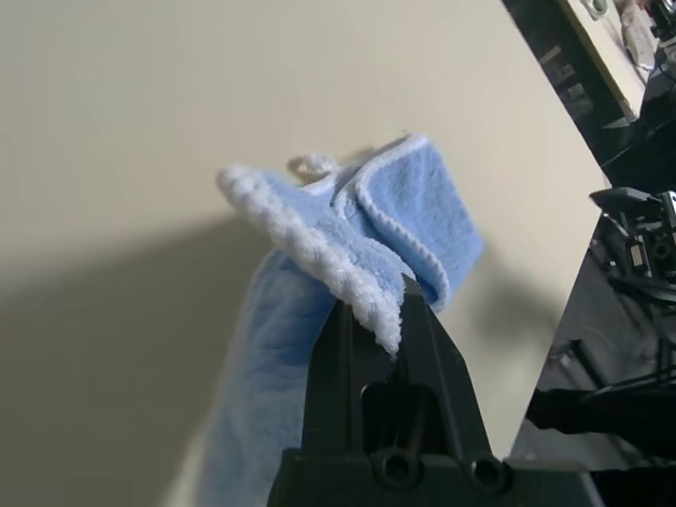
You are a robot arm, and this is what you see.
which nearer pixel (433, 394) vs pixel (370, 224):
pixel (433, 394)
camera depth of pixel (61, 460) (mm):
172
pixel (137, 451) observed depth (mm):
188
